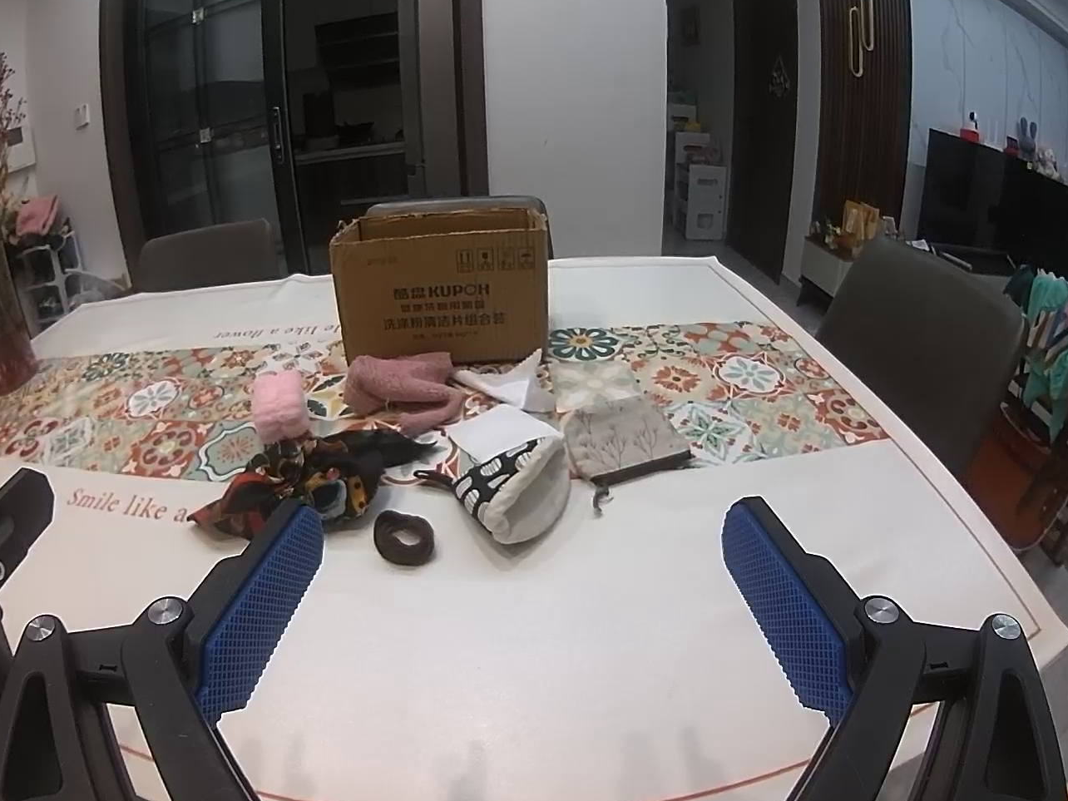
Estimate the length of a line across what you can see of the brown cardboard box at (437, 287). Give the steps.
Physical size ≈ 22.8 cm
Edges: (336, 293), (547, 281)
Size in the image = sqrt((547 - 336)^2 + (293 - 281)^2) = 211 px
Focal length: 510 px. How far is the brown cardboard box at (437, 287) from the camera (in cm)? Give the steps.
Depth = focal length * physical size / size in the image = 510 * 22.8 / 211 = 55.1 cm
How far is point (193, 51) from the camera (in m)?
1.411
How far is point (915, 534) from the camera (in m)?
0.309
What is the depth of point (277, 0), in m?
1.347
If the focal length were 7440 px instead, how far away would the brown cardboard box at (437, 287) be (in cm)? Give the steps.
Depth = focal length * physical size / size in the image = 7440 * 22.8 / 211 = 803.9 cm
